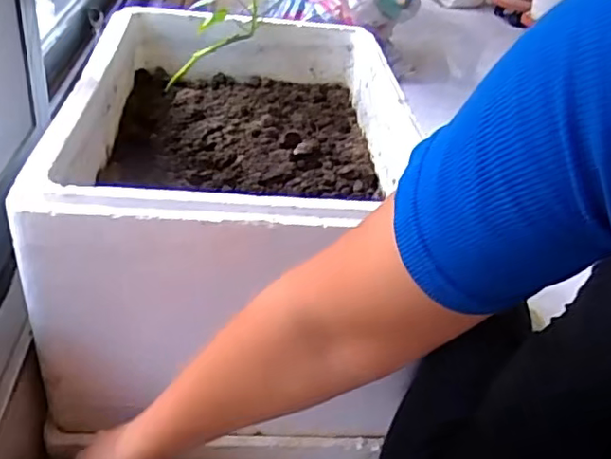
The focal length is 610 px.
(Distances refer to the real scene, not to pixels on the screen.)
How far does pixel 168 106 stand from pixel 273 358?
1.579 feet

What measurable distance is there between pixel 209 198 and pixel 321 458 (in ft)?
1.006

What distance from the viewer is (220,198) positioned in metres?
0.447

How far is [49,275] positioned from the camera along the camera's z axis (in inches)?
17.71

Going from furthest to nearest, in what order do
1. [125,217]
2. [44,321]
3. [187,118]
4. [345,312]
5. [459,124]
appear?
[187,118] → [44,321] → [125,217] → [345,312] → [459,124]

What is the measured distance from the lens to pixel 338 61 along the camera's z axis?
33.83 inches

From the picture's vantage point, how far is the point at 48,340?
487mm

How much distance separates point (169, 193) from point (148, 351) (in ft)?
0.448

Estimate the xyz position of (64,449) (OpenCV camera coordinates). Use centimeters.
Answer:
(-22.4, 20.4, 55.3)

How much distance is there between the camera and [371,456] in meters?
0.603

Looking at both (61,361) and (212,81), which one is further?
(212,81)

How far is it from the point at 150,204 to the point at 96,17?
0.736 metres

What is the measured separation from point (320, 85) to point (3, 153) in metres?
0.423

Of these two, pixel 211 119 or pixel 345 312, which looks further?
pixel 211 119

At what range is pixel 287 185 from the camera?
2.109 feet

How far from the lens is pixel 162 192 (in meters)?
0.443

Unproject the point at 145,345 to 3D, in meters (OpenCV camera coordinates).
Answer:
(-0.130, 0.094, 0.486)

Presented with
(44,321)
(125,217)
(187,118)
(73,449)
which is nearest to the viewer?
(125,217)

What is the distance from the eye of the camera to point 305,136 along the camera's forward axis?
2.429ft

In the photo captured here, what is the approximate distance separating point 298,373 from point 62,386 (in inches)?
10.63

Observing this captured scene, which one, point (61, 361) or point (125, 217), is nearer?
point (125, 217)

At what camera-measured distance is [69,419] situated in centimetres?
56.8

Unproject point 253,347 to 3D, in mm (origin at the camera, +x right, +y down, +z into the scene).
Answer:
(-31, 71, 360)
